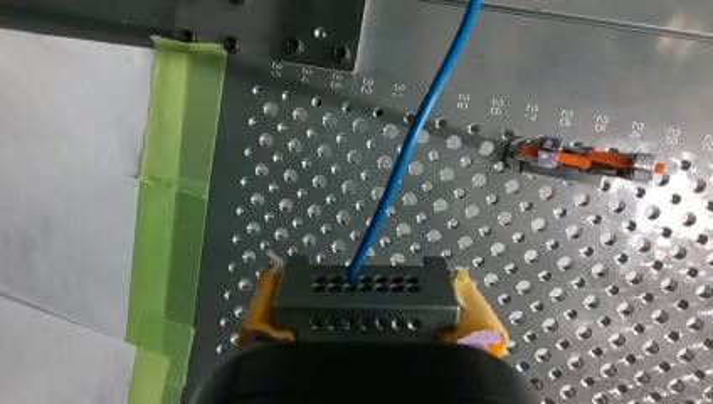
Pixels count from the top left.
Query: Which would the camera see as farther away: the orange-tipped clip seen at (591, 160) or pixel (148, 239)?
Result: pixel (148, 239)
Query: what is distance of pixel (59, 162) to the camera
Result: 36 centimetres
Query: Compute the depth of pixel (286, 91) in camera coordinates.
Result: 33 centimetres
